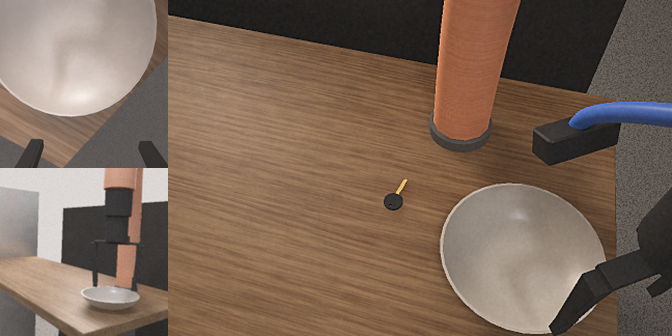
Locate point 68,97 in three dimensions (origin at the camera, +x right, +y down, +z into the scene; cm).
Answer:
(-2.1, 1.8, 18.5)

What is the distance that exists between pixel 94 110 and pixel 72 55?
0.244 ft

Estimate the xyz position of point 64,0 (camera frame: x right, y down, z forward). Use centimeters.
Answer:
(-2.2, -9.4, 16.3)

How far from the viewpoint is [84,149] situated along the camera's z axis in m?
1.364

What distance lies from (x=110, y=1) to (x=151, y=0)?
44 mm

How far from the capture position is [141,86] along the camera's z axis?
115.9 cm

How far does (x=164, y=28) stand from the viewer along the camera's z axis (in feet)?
0.580

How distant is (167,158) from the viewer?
55.36 inches

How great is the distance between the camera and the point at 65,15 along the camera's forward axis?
0.168 m

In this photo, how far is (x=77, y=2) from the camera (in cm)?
16.3

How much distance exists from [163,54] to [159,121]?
1.269 m

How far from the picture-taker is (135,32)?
15.9cm

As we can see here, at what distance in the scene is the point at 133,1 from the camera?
146 millimetres

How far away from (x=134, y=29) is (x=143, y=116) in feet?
4.039

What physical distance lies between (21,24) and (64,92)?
3.74 inches

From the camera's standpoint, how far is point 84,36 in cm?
17.5

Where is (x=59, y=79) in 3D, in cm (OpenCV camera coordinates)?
(-3.3, -0.6, 19.0)
